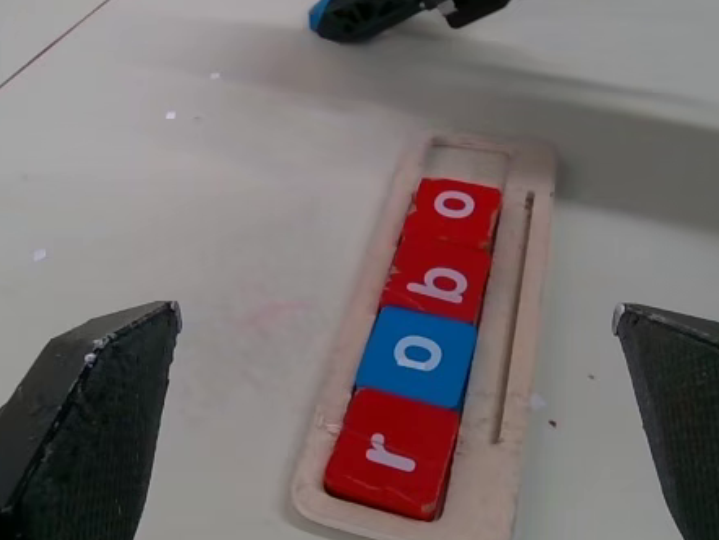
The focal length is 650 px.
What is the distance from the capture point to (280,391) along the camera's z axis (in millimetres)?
189

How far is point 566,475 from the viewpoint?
6.79 inches

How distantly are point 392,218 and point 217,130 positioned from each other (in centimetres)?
8.9

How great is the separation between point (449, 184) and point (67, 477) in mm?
188

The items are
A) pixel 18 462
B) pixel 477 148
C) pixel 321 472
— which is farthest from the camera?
pixel 477 148

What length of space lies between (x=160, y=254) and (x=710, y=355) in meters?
0.18

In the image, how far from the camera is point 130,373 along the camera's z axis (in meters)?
0.08

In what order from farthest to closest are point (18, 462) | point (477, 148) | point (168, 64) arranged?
1. point (168, 64)
2. point (477, 148)
3. point (18, 462)

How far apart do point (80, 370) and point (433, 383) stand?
0.415ft

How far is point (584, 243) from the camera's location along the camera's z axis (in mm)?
227

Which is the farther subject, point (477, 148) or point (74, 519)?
point (477, 148)

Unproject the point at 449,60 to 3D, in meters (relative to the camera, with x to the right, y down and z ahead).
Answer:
(0.042, -0.097, 0.300)

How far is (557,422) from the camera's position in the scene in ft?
0.60

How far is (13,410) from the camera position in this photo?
6.5cm

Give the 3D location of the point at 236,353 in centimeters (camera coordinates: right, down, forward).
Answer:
(-3.8, 2.6, 19.8)

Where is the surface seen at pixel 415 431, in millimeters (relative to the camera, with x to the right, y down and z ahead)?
(15, 44, 174)

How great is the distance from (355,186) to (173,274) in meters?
0.08

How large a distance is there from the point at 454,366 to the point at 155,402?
11.2cm

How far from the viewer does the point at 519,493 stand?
0.553 ft

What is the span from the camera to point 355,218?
0.769ft

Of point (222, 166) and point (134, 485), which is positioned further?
point (222, 166)

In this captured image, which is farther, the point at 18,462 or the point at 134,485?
the point at 134,485

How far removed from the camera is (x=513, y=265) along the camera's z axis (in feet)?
0.71
